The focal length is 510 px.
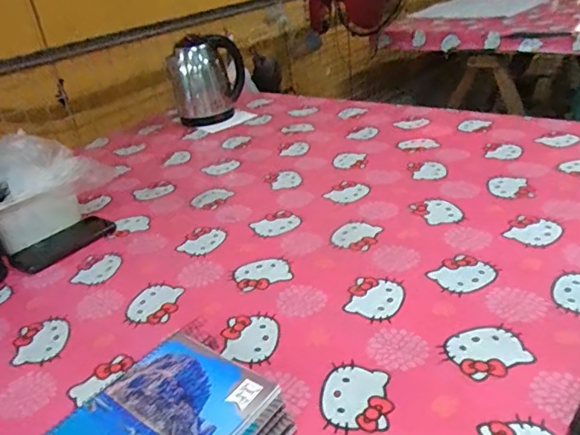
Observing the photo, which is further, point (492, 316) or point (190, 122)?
point (190, 122)

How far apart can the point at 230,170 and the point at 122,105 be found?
79.8 cm

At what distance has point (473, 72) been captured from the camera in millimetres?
2273

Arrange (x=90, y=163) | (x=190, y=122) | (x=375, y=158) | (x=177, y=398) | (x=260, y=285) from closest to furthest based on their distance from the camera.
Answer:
(x=177, y=398)
(x=260, y=285)
(x=90, y=163)
(x=375, y=158)
(x=190, y=122)

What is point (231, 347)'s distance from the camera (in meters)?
0.60

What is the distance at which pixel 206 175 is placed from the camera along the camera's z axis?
106.6 cm

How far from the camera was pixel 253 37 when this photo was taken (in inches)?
76.83

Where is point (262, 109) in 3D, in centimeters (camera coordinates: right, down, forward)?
(-7.8, -30.7, 143.8)

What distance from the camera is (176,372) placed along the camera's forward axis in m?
0.51

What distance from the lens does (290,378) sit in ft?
1.82

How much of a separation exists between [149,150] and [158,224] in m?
0.40

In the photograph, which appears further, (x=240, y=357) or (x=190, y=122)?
(x=190, y=122)

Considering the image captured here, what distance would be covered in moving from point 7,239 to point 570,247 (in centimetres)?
87.2

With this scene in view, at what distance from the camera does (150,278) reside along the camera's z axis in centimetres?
75.0

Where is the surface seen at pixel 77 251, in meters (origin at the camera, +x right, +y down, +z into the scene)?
(-0.349, 0.056, 0.839)

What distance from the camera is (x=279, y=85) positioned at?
1911mm

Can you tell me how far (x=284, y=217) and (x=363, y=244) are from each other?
0.17 metres

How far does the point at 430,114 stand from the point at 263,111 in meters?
0.46

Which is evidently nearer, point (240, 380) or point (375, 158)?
point (240, 380)

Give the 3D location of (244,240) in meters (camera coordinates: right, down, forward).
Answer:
(-0.073, 0.038, 0.820)

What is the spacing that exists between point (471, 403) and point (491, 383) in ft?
0.12

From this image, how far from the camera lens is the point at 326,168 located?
102.1 cm

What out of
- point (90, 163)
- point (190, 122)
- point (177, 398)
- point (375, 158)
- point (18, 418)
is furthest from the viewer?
point (190, 122)
